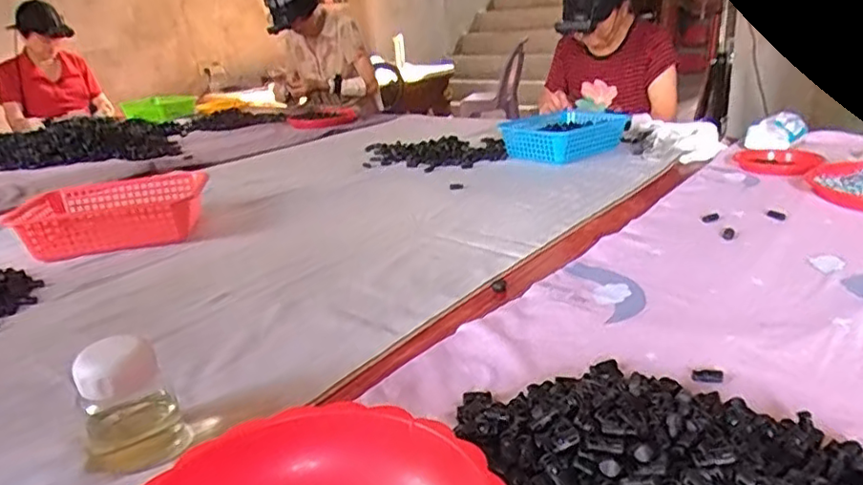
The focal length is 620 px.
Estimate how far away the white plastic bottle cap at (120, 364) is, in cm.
52.7
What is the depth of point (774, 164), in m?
1.266
